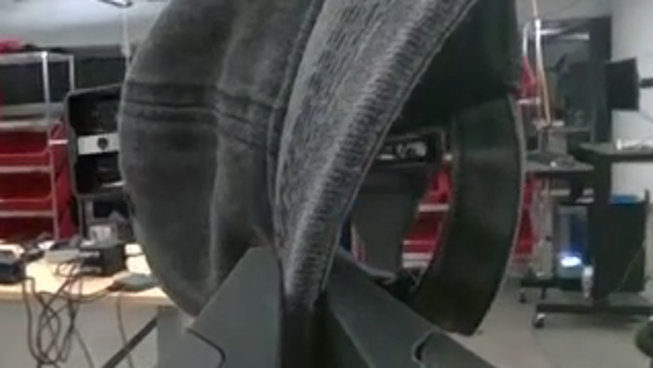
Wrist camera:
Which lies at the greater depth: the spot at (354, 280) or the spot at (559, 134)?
The spot at (559, 134).

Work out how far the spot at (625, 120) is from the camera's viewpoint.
About 14.4 ft.

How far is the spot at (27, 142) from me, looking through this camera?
About 16.2 ft.

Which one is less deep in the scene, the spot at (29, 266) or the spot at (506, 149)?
The spot at (506, 149).

